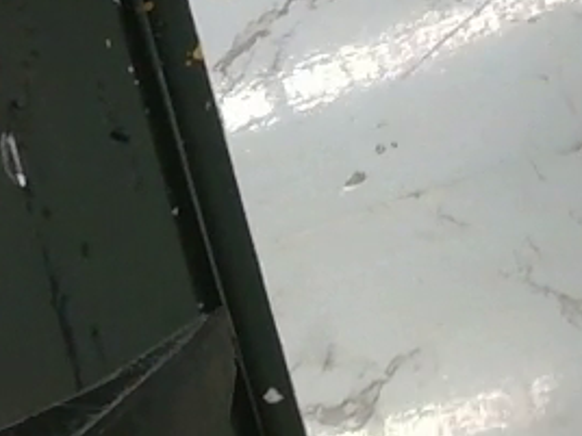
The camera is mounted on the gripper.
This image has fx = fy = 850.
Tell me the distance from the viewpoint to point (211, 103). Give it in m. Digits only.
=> 0.351
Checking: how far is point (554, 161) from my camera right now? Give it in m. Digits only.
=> 0.294
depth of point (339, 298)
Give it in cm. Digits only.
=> 32.6
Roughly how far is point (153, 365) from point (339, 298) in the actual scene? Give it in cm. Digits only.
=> 20.7
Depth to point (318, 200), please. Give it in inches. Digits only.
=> 13.0
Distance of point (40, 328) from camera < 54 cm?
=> Yes.
